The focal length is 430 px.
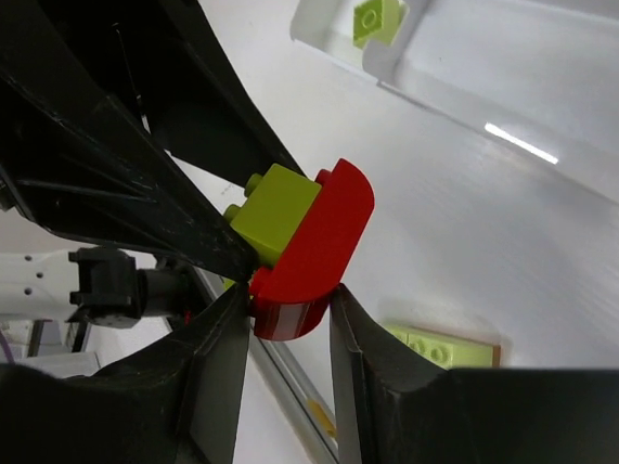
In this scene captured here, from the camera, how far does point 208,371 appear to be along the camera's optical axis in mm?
74

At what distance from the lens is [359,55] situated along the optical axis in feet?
1.187

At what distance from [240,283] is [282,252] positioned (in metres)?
0.019

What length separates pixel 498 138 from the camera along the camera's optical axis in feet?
0.867

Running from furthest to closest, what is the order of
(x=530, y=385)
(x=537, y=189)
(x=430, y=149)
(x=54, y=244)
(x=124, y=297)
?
(x=54, y=244), (x=124, y=297), (x=430, y=149), (x=537, y=189), (x=530, y=385)

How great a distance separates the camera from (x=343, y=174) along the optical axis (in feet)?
0.494

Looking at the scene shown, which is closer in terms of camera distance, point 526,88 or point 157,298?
point 526,88

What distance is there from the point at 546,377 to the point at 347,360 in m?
0.050

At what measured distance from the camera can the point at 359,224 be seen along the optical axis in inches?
5.58

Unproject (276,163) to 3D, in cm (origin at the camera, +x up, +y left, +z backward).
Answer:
(2.4, 1.2, -15.2)

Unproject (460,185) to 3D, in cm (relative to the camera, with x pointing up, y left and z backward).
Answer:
(3.1, -10.0, -28.5)

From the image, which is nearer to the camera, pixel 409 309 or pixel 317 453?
pixel 409 309

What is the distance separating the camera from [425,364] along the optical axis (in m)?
0.079

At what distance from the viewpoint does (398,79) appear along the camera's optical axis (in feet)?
1.073

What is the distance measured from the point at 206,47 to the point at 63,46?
4.6cm

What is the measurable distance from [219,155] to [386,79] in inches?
8.05

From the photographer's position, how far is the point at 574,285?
228mm

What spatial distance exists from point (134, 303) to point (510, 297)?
0.391m

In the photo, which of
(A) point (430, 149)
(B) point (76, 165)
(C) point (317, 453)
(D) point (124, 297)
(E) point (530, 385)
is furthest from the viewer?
(D) point (124, 297)

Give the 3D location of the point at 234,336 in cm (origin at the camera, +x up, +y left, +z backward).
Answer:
(-2.4, 1.8, -9.9)

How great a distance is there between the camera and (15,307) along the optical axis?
0.408m

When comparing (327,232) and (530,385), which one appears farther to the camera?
(327,232)
